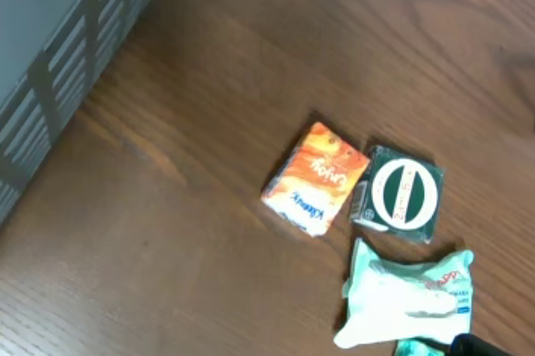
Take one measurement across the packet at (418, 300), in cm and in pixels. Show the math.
Actual size ≈ 9.8 cm
Opposite edges: (343, 293), (469, 305)
Size in pixels = √((469 − 343)² + (305 − 293)²) = 127 px
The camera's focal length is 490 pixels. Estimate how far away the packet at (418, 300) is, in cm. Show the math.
Distance from the camera = focal length × actual size / size in pixels = 490 × 9.8 / 127 = 37.8 cm
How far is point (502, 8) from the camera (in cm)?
45.5
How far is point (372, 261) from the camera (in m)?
0.37
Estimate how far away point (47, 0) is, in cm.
11.1
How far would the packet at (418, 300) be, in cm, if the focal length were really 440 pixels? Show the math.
Distance from the camera = focal length × actual size / size in pixels = 440 × 9.8 / 127 = 34.0 cm
